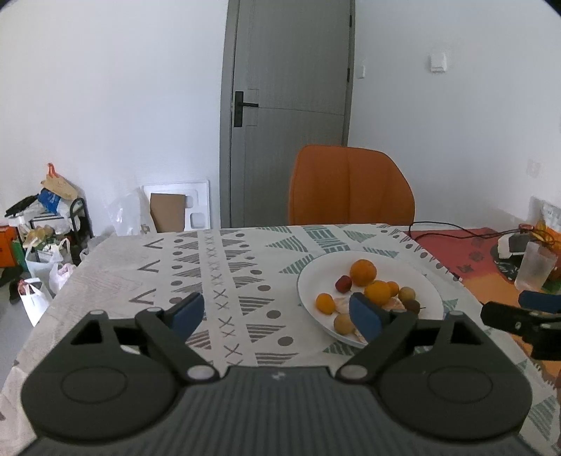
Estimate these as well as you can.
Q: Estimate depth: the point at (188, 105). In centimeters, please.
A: 144 cm
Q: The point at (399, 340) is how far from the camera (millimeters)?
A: 73 mm
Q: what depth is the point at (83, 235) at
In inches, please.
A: 57 in
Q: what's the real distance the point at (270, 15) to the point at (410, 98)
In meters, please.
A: 1.05 m
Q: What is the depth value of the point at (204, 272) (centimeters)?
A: 40 cm
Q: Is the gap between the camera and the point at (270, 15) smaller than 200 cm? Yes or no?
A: Yes
